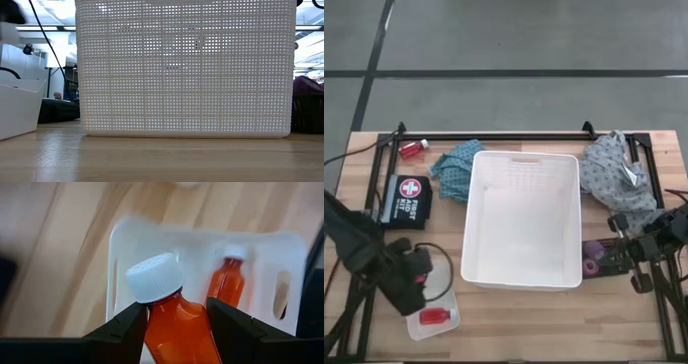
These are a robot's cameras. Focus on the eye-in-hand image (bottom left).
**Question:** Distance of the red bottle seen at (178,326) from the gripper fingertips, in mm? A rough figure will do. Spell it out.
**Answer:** Twenty-two millimetres.

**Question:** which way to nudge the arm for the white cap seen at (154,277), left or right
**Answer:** Left.

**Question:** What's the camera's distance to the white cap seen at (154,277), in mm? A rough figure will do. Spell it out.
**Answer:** Eighty-seven millimetres.

